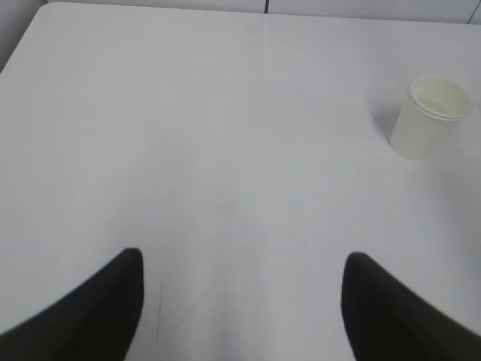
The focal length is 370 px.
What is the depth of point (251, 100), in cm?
51.0
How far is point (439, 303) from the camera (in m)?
0.347
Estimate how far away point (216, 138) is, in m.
0.460
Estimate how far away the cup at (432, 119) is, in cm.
41.8
